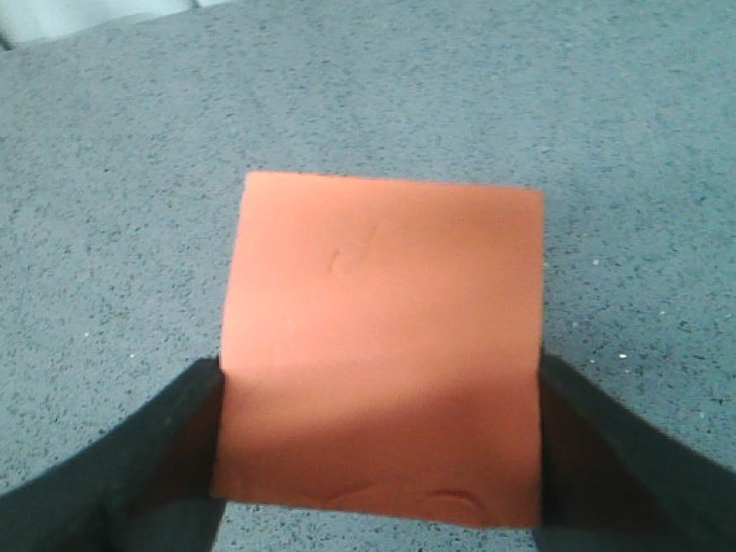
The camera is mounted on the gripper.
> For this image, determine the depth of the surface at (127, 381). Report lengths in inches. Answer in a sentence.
The surface at (127, 381) has a depth from the camera of 13.8 inches.
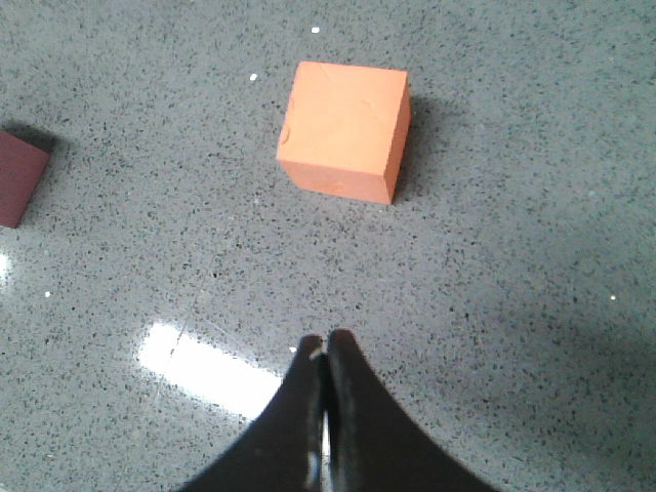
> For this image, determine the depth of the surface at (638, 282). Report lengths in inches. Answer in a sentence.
The surface at (638, 282) has a depth from the camera of 11.1 inches.
